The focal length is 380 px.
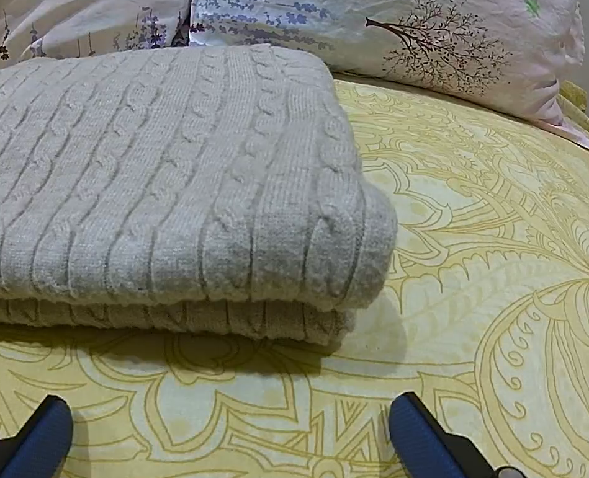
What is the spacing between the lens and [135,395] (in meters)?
0.104

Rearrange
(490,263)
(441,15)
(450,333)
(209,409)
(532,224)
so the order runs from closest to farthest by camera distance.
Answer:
(209,409), (450,333), (490,263), (532,224), (441,15)

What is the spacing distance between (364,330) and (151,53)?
18.7 cm

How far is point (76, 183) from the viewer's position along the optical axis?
113 millimetres

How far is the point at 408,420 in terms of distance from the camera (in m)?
0.095

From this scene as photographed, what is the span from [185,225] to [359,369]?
0.074 metres

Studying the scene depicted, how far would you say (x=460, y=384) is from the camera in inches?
4.79

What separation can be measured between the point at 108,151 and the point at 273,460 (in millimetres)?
119

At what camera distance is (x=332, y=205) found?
9.3 centimetres

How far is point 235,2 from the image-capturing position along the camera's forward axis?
0.901ft

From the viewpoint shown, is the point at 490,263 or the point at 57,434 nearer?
the point at 57,434

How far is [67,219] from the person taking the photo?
0.099 meters

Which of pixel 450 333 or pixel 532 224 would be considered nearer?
pixel 450 333

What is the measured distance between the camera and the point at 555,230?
207 mm

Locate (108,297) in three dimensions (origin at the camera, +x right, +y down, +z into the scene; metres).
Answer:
(-0.049, 0.015, 0.091)

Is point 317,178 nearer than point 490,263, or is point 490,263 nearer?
point 317,178

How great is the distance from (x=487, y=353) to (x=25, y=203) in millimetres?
179

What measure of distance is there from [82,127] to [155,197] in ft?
0.193

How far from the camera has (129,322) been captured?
0.364 feet

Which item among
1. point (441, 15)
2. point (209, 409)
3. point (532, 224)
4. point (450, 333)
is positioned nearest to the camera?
point (209, 409)

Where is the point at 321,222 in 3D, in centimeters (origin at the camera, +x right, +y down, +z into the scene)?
(0.6, -0.4, 9.2)

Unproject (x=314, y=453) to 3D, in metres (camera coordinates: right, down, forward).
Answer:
(0.008, 0.062, 0.099)

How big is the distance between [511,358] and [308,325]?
91 millimetres
